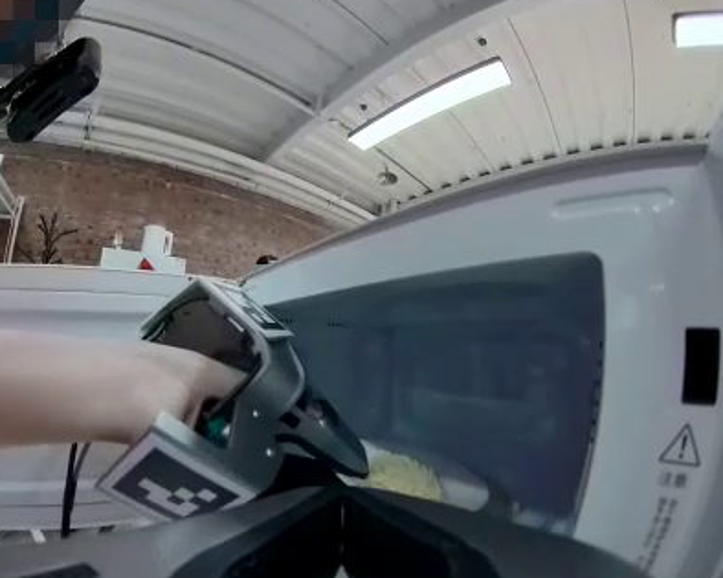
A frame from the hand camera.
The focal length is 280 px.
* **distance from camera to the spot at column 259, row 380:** 0.118m
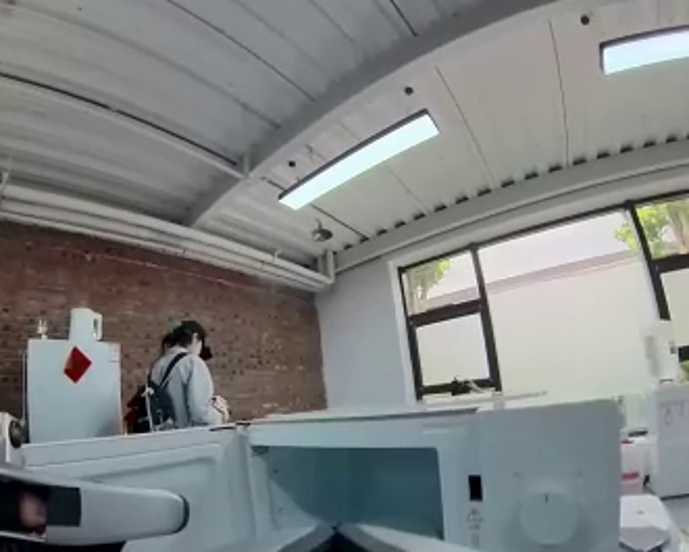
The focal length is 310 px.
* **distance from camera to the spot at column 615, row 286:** 2.369m
